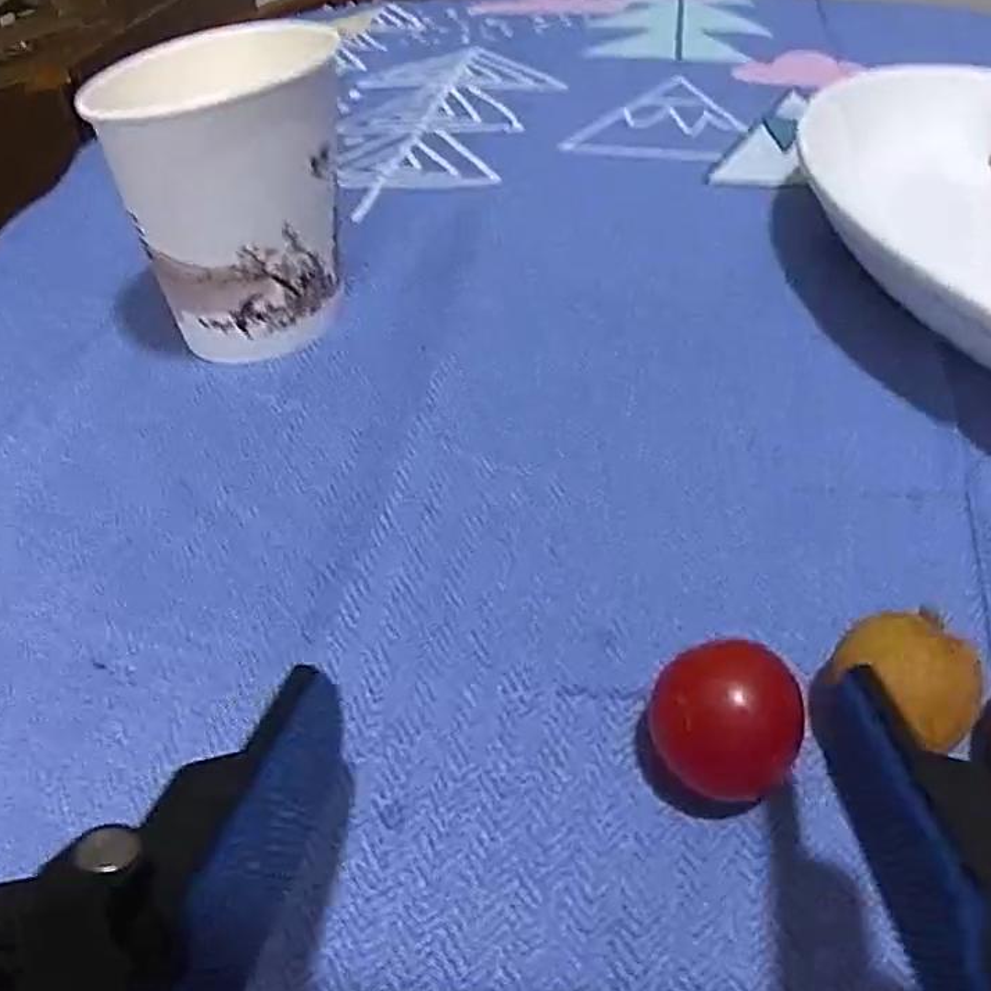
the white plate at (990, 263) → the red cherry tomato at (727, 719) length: 0.20 m
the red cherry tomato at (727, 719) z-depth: 0.13 m
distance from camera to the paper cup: 0.18 m
